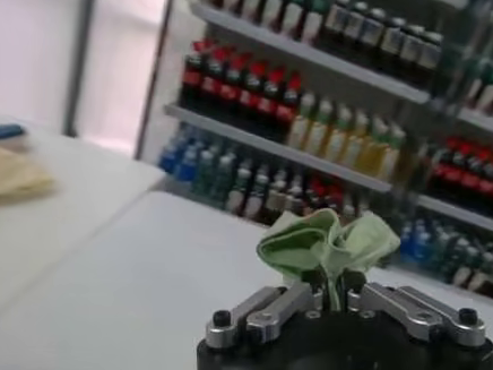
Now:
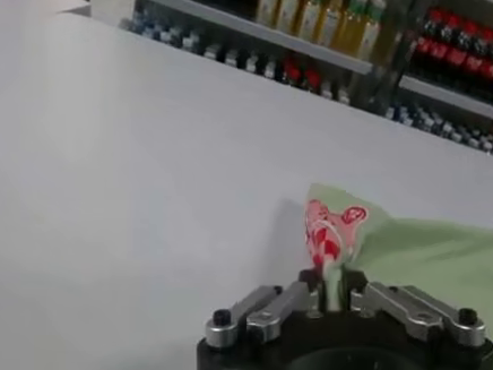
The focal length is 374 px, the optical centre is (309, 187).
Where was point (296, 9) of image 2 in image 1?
[324, 136]
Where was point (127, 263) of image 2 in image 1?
out of view
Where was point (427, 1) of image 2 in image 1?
[442, 137]
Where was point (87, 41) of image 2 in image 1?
[170, 226]
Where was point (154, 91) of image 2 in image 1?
[225, 282]
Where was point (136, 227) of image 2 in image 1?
out of view
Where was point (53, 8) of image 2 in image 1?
[141, 188]
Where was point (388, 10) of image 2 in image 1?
[406, 139]
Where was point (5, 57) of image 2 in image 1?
[118, 262]
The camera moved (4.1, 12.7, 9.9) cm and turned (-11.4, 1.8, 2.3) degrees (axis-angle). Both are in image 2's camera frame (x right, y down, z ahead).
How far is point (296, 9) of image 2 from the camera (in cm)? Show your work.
Same point in image 1: (324, 136)
Lens distortion: small
Corrected for the turn = (324, 136) rotated by (11.4, -1.8, -2.3) degrees = (309, 57)
Disparity in y = 57 - 9 = 48 px
Pixels from centre = 57 - 187 = -130 px
Depth = (focal length * move down - pixels from centre * move ahead) / disparity = (374 * 12.7 - (-130) * 9.9) / 48 = (4749.8 - (-1287)) / 48 = 6036.8 / 48 = 125.8 cm
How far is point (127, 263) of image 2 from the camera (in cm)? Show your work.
Same point in image 1: out of view, so can't triangulate
Depth ~ 19.6 cm
